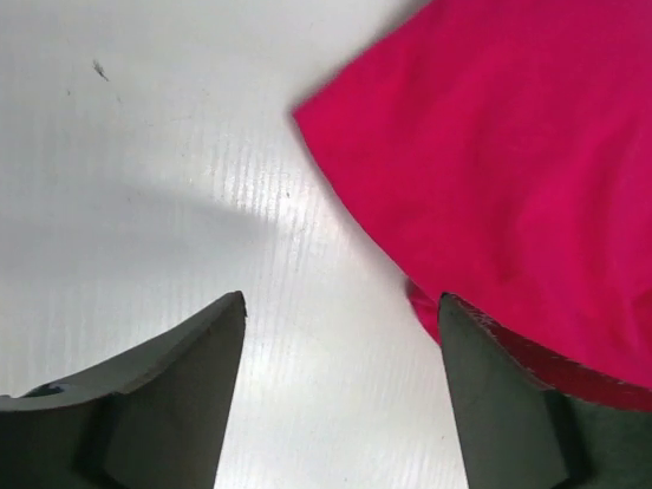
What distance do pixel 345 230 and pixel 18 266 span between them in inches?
5.35

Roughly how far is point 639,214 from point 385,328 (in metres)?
0.172

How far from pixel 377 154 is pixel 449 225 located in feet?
0.179

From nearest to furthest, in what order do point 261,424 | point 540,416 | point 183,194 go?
point 540,416 → point 183,194 → point 261,424

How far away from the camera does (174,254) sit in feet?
0.645

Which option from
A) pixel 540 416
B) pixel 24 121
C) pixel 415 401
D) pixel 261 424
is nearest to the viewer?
pixel 540 416

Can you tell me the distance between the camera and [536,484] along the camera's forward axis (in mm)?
71

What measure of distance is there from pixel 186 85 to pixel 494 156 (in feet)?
0.499

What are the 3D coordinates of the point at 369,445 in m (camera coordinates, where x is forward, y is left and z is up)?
(0.260, -0.024, -0.115)

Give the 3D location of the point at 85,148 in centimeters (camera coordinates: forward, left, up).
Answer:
(17.6, 9.1, 3.6)

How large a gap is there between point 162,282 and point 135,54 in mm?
90

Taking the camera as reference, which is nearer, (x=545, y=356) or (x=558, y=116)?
(x=545, y=356)

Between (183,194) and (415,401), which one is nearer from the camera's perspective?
(183,194)

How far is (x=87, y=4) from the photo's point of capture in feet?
0.550

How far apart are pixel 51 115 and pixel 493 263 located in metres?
0.215

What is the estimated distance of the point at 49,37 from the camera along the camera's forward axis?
165 mm

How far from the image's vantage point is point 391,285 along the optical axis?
24.5 cm

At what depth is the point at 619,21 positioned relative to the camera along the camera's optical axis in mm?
244

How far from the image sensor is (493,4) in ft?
0.729

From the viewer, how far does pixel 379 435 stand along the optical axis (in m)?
0.262

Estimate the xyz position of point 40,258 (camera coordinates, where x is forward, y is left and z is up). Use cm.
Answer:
(17.6, 10.8, -0.5)

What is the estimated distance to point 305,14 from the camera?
199 mm
